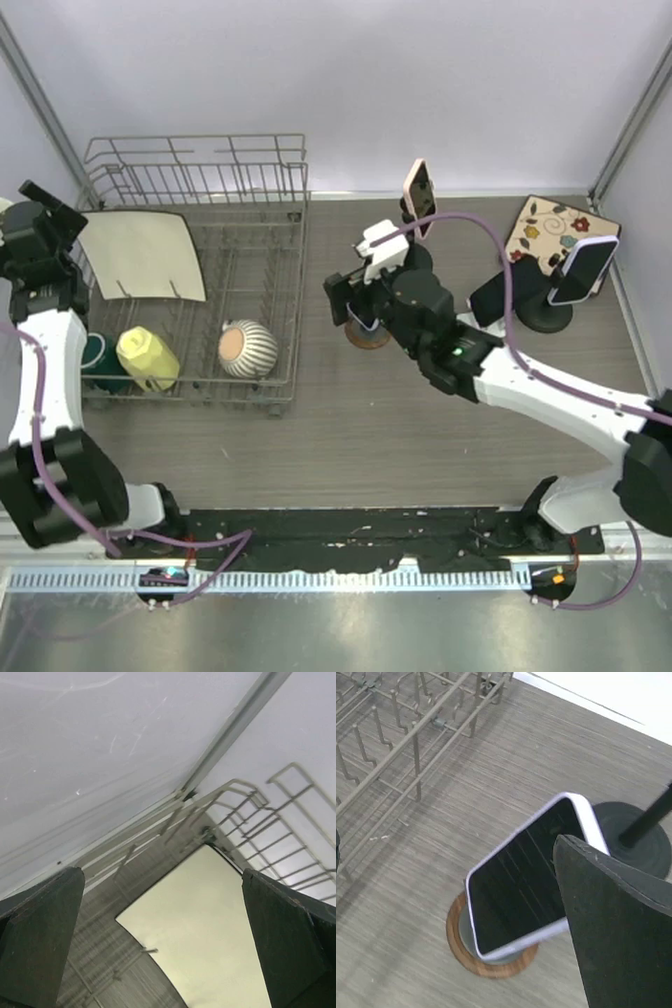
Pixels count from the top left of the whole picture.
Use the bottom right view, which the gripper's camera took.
How far sideways must you move the gripper to be aligned with the phone at (531, 880)?
The lateral offset of the phone at (531, 880) from the gripper fingertips is 5.7 cm right.

Still short of the phone at (531, 880) after the jaws advance 2 cm straight ahead? Answer yes or no.
yes

